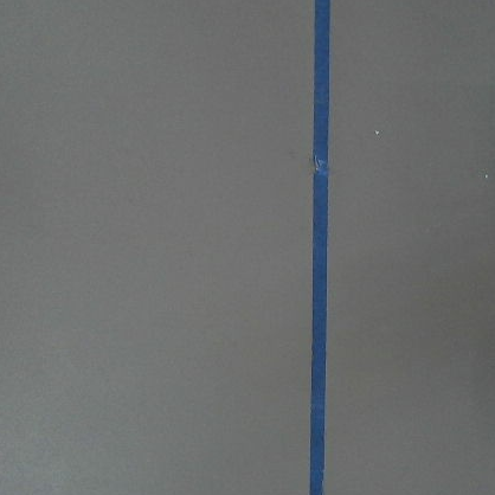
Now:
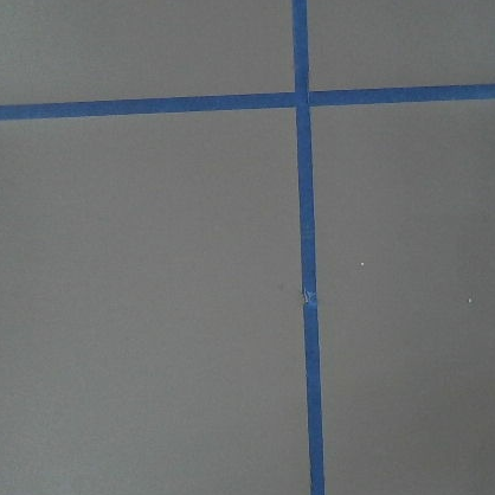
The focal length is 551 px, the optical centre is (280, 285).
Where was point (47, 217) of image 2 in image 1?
[53, 68]
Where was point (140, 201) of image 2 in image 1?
[149, 55]
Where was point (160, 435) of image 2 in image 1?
[160, 301]
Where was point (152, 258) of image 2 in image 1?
[159, 116]
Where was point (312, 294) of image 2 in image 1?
[322, 162]
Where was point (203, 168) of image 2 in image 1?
[216, 23]
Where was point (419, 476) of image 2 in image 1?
[422, 357]
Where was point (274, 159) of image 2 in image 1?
[291, 16]
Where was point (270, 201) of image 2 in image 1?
[285, 61]
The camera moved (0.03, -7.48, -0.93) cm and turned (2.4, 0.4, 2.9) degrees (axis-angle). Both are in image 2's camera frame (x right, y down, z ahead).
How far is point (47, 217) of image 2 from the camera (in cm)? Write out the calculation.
In image 1: (53, 68)
Lens distortion: small
With the camera's turn undone = (53, 68) rotated by (-2.4, -0.4, -2.9) degrees = (42, 105)
Shift in y = 105 − 217 = -112 px
Pixels from centre = 105 − 285 = -180 px
Depth = (focal length × move down − pixels from centre × move ahead) / shift = (551 × (-7.48) − (-180) × (-0.93)) / (-112) = (-4121.48 − 167.4) / (-112) = -4288.88 / (-112) = 38.3 cm
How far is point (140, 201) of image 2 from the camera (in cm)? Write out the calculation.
In image 1: (149, 55)
Lens distortion: small
With the camera's turn undone = (149, 55) rotated by (-2.4, -0.4, -2.9) degrees = (136, 88)
Shift in y = 88 − 201 = -113 px
Pixels from centre = 88 − 285 = -197 px
Depth = (focal length × move down − pixels from centre × move ahead) / shift = (551 × (-7.48) − (-197) × (-0.93)) / (-113) = (-4121.48 − 183.21) / (-113) = -4304.69 / (-113) = 38.1 cm
